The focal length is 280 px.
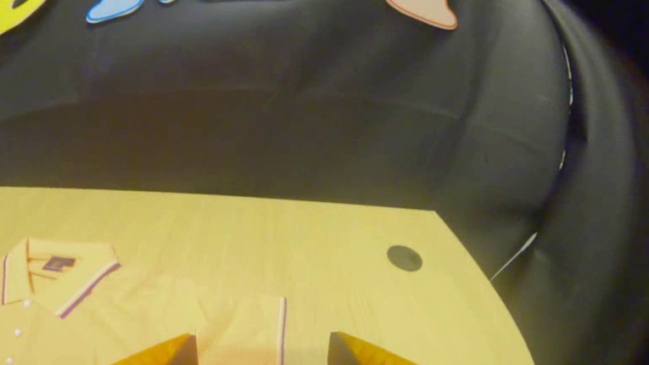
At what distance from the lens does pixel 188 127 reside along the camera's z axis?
1.277ft

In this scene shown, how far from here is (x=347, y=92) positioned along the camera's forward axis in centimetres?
41.3

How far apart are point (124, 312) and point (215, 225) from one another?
7.79 inches

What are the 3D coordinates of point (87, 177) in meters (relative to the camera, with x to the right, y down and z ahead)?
(-0.439, -0.031, 0.373)

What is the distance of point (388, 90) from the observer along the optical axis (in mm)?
419

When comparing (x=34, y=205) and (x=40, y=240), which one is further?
(x=34, y=205)

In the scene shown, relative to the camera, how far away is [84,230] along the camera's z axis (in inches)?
10.90

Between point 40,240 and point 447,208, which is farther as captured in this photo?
point 447,208

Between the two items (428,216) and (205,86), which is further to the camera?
(428,216)

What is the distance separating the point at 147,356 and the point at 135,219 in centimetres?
32.3

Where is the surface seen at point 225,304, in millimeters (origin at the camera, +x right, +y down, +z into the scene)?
(-97, 139, 235)

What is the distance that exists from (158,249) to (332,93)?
1.181ft

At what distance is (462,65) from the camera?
0.409 metres

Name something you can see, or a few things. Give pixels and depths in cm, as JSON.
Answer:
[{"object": "table", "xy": [314, 249], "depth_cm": 35.0}, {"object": "collar", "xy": [59, 271], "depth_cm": 19.2}, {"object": "black cloth wall", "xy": [246, 97], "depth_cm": 38.9}]

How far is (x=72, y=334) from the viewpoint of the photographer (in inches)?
5.09

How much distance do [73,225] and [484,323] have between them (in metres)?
0.611

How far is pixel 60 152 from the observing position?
1.106ft

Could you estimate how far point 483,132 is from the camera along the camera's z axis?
1.501 feet
